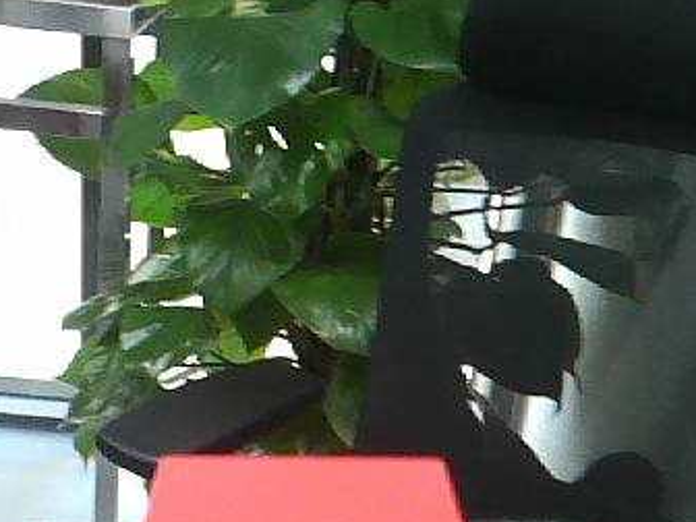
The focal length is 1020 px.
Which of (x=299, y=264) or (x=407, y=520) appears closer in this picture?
(x=407, y=520)

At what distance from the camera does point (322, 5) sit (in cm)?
112.3

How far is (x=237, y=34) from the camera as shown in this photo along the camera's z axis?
3.572ft

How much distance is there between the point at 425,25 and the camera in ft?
3.658

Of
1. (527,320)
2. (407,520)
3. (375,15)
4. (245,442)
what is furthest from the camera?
(375,15)

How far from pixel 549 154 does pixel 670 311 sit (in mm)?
166

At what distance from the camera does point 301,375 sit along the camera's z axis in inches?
35.15

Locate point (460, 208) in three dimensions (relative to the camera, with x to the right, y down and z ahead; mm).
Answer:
(101, -47, 931)

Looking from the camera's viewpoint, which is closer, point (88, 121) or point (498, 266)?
point (498, 266)

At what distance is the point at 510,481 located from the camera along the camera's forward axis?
91.6 centimetres

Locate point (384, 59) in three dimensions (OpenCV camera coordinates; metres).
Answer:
(0.038, -0.214, 1.104)

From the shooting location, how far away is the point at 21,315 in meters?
2.108

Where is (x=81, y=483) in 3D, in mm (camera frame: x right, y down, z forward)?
(-530, 444, 1998)

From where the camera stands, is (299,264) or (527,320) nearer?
(527,320)

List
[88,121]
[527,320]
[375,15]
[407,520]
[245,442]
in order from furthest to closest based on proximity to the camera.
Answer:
1. [88,121]
2. [375,15]
3. [527,320]
4. [245,442]
5. [407,520]

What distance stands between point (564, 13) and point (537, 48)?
37 mm

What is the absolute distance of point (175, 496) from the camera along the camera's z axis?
100mm

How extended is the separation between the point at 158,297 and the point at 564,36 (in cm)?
67.1

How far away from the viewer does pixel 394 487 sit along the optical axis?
0.102 m

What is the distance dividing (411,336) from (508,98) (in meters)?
0.231

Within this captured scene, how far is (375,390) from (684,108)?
36.2cm

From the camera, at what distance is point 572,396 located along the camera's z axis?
91.0 centimetres

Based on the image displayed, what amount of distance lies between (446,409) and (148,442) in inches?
11.93
